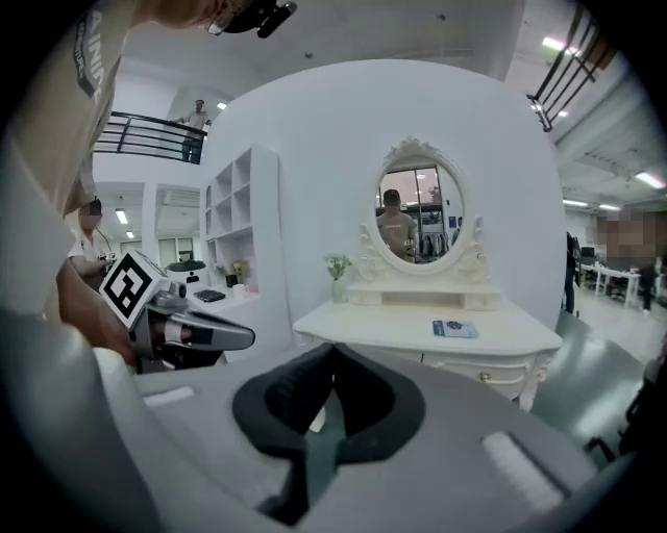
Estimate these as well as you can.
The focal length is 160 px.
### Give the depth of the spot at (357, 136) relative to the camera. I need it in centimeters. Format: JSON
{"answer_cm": 83.1}

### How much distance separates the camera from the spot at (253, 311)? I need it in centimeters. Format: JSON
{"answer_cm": 100.8}

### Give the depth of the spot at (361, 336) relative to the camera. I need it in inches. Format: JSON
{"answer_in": 19.9}

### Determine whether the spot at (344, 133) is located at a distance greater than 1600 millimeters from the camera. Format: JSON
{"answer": false}

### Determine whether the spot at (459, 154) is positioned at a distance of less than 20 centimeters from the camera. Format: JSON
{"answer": false}

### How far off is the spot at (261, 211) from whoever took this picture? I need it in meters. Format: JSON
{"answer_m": 1.062}

